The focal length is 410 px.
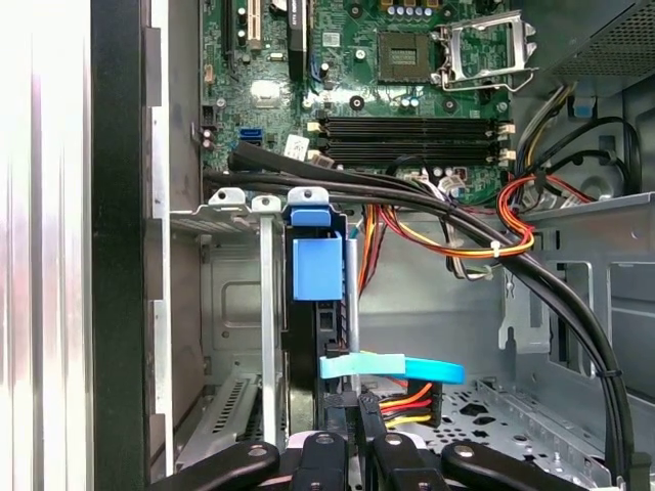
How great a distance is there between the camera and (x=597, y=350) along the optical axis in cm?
20.8

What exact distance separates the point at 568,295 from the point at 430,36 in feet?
0.74

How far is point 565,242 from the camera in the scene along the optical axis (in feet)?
0.86

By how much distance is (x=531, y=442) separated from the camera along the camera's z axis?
0.23 metres

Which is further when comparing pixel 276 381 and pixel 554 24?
pixel 554 24

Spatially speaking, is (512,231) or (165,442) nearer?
(165,442)

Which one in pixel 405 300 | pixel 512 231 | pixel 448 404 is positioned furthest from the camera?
pixel 405 300

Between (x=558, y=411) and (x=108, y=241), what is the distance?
292mm

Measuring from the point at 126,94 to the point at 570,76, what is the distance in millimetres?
307

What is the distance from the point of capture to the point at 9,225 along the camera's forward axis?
31.3 centimetres

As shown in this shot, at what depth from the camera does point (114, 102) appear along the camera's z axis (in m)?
0.15

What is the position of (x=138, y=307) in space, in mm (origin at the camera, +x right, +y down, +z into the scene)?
(-71, 21, 150)

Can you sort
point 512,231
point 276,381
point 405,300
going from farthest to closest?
point 405,300 > point 512,231 > point 276,381

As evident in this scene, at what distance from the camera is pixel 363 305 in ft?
1.09

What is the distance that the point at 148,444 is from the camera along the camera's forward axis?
15.3cm

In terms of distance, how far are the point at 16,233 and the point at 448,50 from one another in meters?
0.37

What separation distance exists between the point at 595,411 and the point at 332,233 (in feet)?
0.65

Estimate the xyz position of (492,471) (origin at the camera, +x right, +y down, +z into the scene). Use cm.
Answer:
(4.0, 5.4, 9.8)

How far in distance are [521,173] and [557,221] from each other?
5.7cm

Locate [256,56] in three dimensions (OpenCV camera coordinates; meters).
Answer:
(-0.055, -0.149, 0.311)

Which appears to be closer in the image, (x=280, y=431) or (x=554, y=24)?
(x=280, y=431)

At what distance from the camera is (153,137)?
0.16 metres

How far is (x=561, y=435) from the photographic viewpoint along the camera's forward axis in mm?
228
